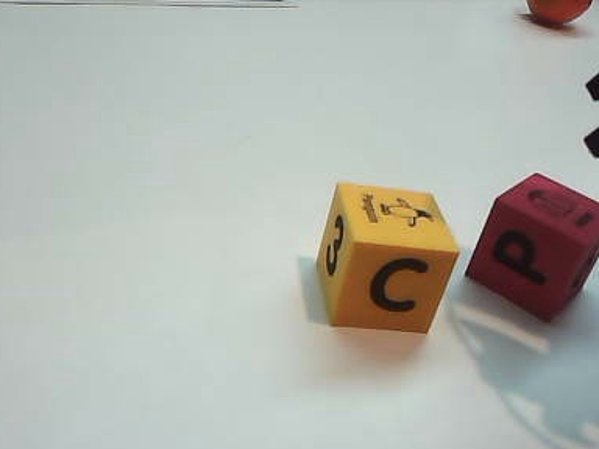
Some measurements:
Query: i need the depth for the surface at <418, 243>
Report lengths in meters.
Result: Looks like 0.319 m.
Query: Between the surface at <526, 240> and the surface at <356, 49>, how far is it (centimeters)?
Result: 36.3 cm or so.
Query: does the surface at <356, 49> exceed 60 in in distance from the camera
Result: No.
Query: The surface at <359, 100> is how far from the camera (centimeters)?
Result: The surface at <359, 100> sits about 57.4 cm away.
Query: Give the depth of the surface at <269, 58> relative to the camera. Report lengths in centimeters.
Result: About 61.3 cm from the camera.
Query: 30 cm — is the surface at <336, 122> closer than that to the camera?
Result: No.
